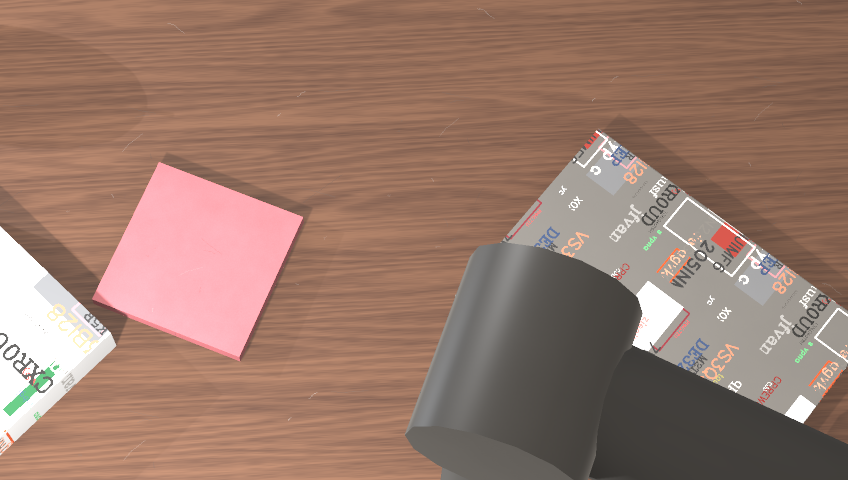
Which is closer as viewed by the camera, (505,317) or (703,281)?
(505,317)

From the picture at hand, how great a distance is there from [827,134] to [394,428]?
14.56 inches

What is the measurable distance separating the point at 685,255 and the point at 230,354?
0.31 metres

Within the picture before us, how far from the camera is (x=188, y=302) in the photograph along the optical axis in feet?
4.55

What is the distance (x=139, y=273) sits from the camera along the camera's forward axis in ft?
4.58

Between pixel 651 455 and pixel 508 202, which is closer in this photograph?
pixel 651 455

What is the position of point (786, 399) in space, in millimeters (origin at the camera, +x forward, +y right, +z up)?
(1361, 239, -105)

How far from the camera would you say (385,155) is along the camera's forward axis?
1438mm

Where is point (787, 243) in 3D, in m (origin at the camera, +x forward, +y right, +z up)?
(1.416, 0.249, -0.002)

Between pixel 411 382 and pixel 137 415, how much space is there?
0.601 ft

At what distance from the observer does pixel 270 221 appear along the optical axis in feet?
4.62

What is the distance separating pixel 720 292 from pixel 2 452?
1.604ft

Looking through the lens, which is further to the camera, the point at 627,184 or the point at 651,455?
the point at 627,184

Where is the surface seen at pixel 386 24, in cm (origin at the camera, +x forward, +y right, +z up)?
(147.4, -2.7, 15.4)

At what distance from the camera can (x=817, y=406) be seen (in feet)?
4.51

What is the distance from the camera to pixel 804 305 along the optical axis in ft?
4.54

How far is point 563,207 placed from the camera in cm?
140.9

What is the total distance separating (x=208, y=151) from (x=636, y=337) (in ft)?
1.06

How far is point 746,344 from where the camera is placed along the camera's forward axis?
137.5 centimetres

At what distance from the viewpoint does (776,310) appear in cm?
138.3

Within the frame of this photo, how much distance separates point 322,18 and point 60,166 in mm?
214
